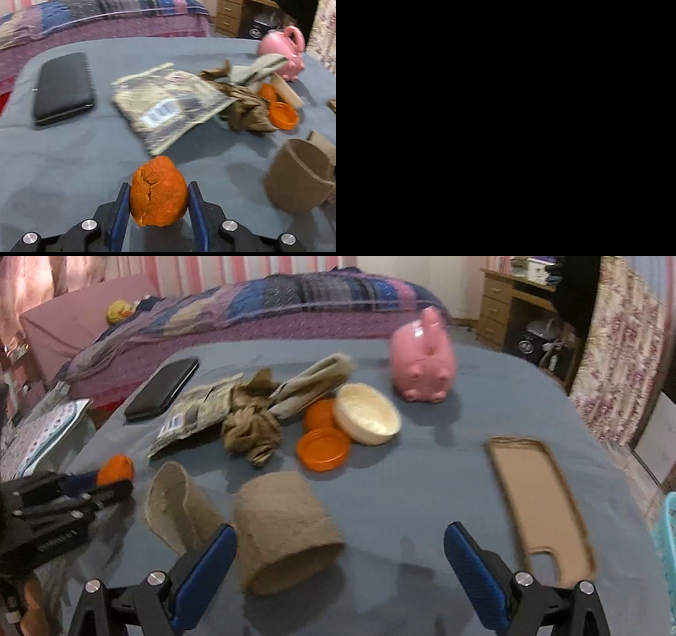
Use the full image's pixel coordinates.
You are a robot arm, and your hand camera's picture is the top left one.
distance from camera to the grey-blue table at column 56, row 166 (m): 0.16
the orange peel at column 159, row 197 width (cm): 3
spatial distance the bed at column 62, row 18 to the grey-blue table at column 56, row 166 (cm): 95
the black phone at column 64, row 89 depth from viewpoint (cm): 22
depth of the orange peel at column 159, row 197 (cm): 10
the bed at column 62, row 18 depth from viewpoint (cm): 77
